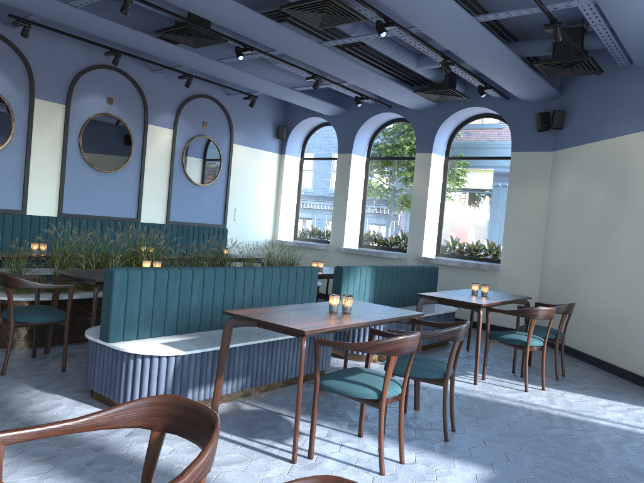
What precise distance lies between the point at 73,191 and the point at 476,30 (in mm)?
5683

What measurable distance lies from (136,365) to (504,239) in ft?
20.1

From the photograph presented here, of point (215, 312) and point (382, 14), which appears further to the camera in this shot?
point (382, 14)

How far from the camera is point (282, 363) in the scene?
4487 mm

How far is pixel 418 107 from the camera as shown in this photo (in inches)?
355

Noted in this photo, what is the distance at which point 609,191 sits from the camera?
6544 mm

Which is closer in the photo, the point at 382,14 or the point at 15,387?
the point at 15,387

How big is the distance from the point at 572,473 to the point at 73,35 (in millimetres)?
7192

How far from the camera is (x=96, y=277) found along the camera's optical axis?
186 inches

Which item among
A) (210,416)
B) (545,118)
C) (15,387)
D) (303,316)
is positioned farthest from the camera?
(545,118)

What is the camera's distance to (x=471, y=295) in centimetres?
589

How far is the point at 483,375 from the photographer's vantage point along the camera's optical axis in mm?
5403

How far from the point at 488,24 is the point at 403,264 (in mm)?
4128

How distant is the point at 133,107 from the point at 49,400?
5644 millimetres

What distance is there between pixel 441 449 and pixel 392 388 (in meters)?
0.69

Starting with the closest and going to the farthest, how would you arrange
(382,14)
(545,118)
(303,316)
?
1. (303,316)
2. (382,14)
3. (545,118)

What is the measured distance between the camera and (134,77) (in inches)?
331

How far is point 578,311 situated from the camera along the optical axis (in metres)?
6.94

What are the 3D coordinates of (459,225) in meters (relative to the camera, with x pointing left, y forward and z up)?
(-2.28, 9.24, 0.27)

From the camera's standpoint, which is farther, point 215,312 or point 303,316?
point 215,312

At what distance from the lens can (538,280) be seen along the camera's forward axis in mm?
7945

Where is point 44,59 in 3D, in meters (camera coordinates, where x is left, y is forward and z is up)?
(3.65, 7.35, 2.40)

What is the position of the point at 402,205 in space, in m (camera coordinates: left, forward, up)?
(-1.43, 9.92, 0.63)
